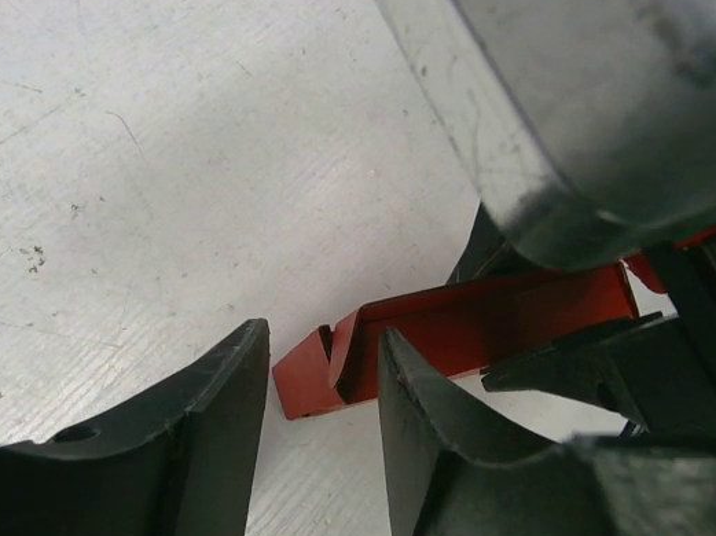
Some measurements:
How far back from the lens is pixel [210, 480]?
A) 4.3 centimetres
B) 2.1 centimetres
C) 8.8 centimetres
C
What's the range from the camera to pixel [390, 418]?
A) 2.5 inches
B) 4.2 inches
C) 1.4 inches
B
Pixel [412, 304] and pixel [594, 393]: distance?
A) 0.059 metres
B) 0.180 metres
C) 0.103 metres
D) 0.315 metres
A
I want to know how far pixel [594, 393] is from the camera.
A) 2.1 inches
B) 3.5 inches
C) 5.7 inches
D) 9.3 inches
C
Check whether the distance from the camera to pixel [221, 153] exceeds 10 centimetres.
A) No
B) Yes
B
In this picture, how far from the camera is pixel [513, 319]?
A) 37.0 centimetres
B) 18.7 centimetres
B
